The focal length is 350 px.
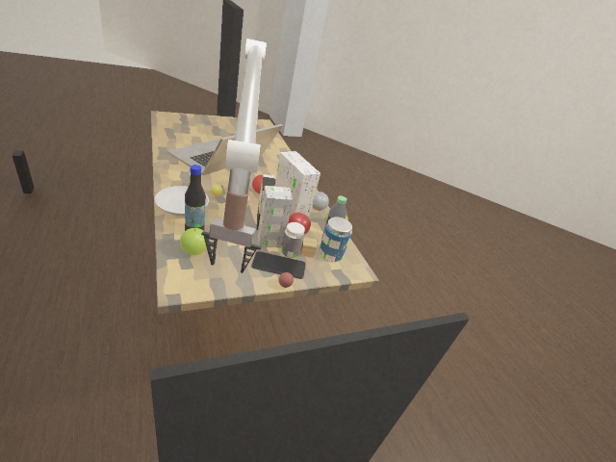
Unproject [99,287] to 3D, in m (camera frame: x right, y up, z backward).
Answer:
(-0.999, -0.270, -1.690)

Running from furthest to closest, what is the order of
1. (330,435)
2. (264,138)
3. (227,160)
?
(264,138), (330,435), (227,160)

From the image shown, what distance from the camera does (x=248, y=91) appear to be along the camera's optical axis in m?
0.824

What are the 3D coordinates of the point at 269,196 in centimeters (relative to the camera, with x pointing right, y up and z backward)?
(-11.4, 10.0, -103.1)

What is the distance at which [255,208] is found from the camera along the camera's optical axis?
4.290 ft

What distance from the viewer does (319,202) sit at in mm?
1336

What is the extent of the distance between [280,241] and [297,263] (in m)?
0.097

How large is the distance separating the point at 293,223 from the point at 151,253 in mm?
1182

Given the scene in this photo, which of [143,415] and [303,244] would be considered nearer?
[303,244]

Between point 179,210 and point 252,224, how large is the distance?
9.86 inches

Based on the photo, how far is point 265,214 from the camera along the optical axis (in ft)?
3.477

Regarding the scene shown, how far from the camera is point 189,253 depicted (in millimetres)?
1016

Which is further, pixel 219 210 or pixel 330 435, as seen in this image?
pixel 219 210

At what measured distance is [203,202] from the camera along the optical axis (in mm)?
1049

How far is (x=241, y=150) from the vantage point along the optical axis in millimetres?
643

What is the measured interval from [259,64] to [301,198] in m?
0.442

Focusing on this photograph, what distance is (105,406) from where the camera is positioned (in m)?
1.275

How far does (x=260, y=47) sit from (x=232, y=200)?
24.33 inches

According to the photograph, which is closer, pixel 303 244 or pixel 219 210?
pixel 303 244

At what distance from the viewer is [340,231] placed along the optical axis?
3.522 ft

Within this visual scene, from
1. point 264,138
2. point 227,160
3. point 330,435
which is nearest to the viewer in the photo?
point 227,160

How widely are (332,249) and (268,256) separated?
20.3 centimetres

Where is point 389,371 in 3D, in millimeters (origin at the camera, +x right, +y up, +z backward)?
(193, -331, -835)
